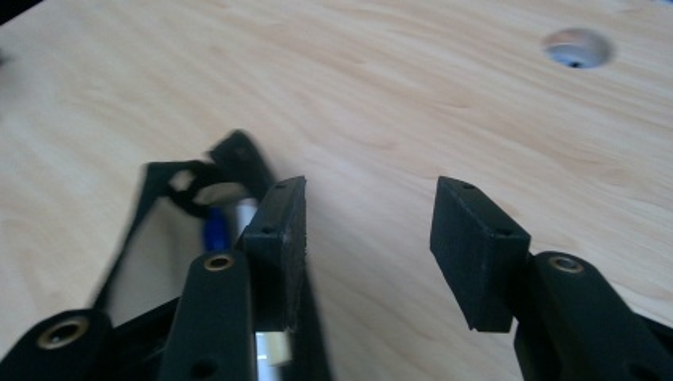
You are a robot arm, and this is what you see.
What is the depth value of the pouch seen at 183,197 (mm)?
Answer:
214
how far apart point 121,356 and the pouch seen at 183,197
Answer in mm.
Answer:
166
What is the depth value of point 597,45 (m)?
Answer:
0.277
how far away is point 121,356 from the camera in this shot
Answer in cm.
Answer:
6.0
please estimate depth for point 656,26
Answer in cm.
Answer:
27.9
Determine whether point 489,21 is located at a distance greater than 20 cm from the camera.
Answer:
yes
